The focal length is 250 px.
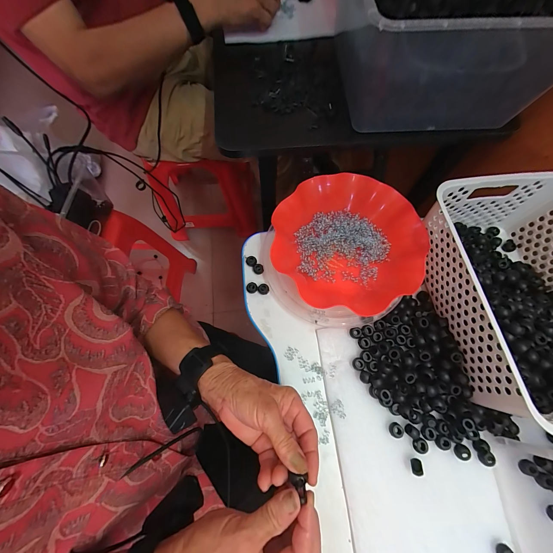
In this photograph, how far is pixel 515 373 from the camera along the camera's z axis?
0.254m

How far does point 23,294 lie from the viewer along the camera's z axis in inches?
7.31

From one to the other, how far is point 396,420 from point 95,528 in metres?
0.373

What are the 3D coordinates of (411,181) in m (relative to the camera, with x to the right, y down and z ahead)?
(0.312, -0.220, 0.568)

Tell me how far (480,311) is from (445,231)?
114mm

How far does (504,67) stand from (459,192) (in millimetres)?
147

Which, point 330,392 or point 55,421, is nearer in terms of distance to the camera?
point 55,421

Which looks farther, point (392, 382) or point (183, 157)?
point (183, 157)

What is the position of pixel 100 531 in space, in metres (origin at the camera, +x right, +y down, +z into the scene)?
(-0.196, 0.284, 0.274)

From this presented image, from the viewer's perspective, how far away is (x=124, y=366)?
0.831ft

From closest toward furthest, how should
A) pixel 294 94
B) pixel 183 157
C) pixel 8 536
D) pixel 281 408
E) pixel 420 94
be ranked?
pixel 8 536 < pixel 281 408 < pixel 420 94 < pixel 294 94 < pixel 183 157

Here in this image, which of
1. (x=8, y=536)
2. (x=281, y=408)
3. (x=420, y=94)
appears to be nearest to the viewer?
(x=8, y=536)

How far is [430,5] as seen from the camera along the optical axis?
373 mm

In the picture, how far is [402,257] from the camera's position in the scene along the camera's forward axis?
1.240 ft

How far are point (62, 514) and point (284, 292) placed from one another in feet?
1.075

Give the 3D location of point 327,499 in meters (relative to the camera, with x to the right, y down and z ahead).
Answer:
(0.067, 0.292, 0.321)

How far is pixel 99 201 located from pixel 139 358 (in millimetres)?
579

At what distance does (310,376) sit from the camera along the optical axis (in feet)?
1.176

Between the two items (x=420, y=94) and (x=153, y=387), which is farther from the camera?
(x=420, y=94)

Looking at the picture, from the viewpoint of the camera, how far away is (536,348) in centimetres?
29.6

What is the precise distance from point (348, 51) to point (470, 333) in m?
0.439

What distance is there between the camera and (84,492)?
0.743 ft

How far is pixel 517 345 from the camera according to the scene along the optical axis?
11.42 inches
